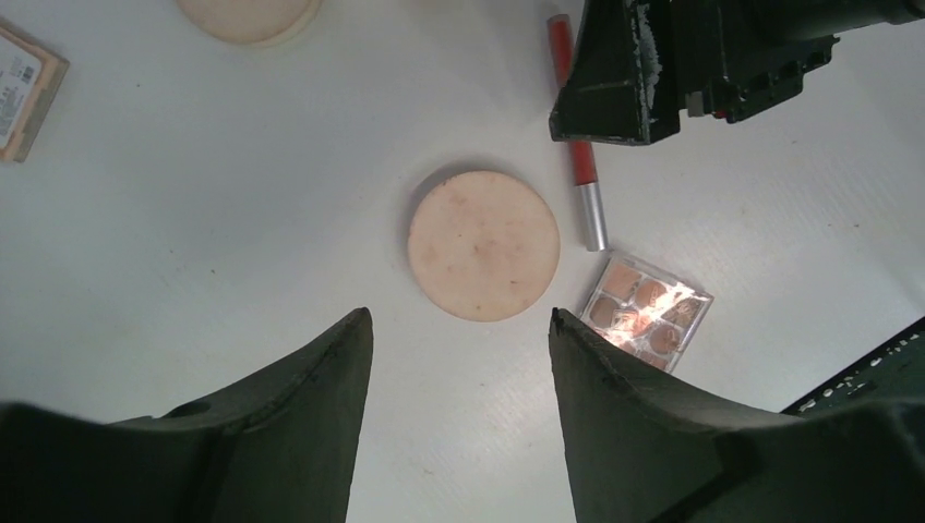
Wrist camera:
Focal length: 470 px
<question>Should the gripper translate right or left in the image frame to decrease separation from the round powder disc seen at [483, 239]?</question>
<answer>right</answer>
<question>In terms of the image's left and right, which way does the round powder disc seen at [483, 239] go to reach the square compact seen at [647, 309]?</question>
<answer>right</answer>
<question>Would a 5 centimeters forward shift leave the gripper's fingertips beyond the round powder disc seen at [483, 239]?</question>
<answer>no</answer>
